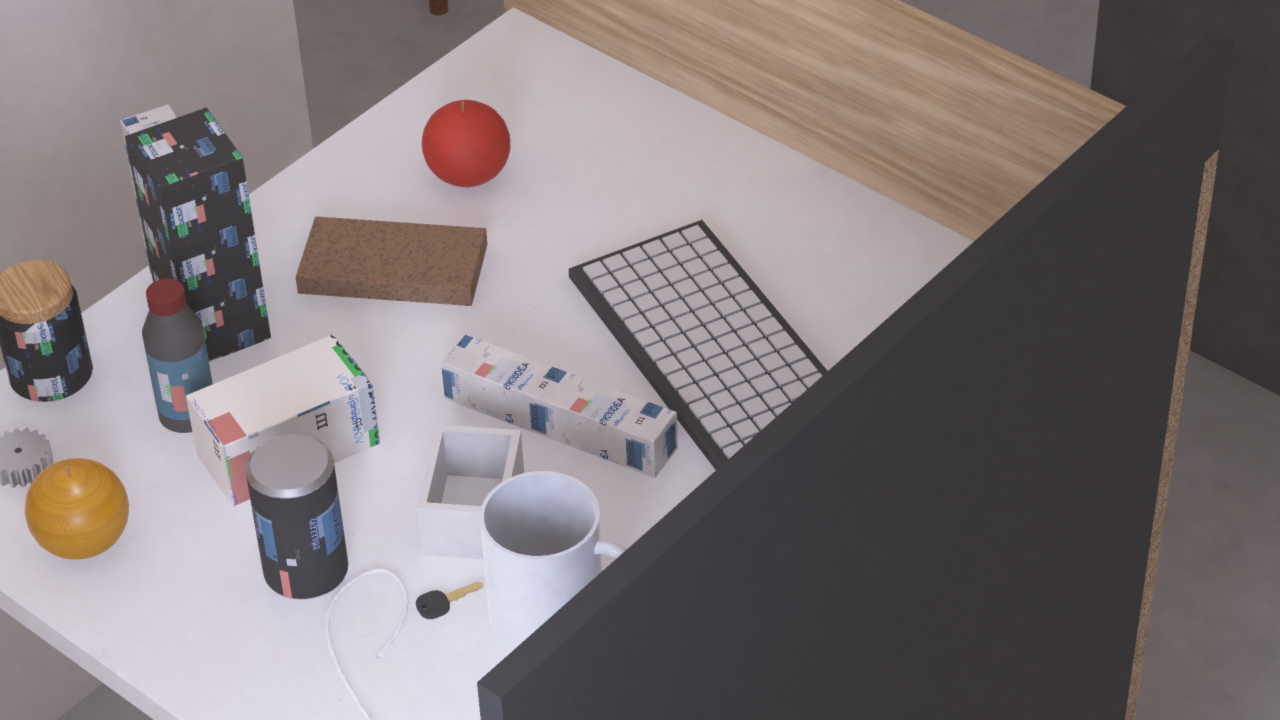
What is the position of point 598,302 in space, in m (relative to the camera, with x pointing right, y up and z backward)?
(-0.035, 0.048, -2.428)

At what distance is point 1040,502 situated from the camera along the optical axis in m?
2.305

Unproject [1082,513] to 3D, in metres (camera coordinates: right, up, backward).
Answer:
(0.367, -0.127, -2.392)

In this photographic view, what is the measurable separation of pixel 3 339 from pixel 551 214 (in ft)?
1.615

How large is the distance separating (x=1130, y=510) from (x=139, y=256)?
112.0cm

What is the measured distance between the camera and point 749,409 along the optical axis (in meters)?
2.327

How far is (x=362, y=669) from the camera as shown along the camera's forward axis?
85.18 inches

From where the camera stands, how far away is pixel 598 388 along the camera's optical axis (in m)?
2.313

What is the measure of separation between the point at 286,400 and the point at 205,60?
0.795 m

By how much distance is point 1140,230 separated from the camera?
7.262ft

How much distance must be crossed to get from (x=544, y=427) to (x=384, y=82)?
1.856m

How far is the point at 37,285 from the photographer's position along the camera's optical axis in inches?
91.59

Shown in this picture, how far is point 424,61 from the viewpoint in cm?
413.6

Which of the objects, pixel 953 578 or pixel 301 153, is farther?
pixel 301 153

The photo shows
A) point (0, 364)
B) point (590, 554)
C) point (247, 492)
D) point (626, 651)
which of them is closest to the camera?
point (626, 651)

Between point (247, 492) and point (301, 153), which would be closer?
point (247, 492)

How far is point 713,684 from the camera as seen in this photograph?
1.975m
